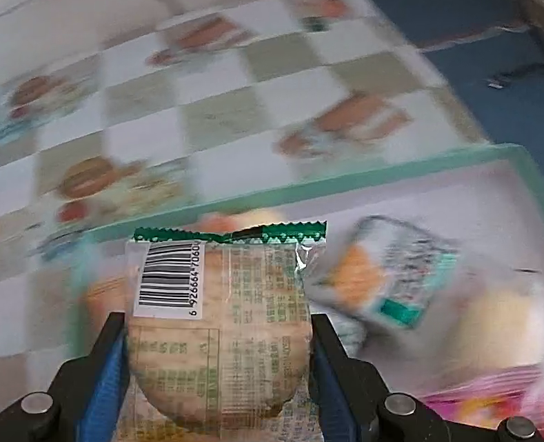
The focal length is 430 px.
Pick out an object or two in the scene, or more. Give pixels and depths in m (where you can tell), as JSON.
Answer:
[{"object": "pink packet", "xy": [496, 408], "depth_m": 0.144}, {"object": "clear-wrapped round biscuit", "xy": [220, 339]}, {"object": "green-and-white wrapped cake", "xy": [392, 277], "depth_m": 0.210}]

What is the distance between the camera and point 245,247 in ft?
0.393

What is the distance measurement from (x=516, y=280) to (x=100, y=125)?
1.092ft

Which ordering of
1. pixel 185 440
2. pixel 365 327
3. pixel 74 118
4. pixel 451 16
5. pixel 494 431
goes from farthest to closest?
1. pixel 451 16
2. pixel 74 118
3. pixel 365 327
4. pixel 185 440
5. pixel 494 431

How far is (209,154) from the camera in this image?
30.7 cm

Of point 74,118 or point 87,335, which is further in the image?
point 74,118

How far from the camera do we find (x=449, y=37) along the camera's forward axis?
36.5cm

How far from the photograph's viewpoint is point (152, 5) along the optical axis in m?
0.413

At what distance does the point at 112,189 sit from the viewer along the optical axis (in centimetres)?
29.8

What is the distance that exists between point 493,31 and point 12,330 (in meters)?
0.508

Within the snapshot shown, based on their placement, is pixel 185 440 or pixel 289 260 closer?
pixel 185 440

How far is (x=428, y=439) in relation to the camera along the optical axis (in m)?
0.068

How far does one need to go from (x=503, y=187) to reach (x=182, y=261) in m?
0.239

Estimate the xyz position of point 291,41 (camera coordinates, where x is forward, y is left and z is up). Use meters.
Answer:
(0.377, -0.022, 0.169)

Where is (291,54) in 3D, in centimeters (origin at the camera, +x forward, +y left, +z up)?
(36.6, -2.1, 15.1)

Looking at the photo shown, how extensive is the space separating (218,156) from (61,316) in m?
0.158

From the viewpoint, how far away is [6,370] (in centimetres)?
22.4

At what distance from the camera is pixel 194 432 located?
97mm
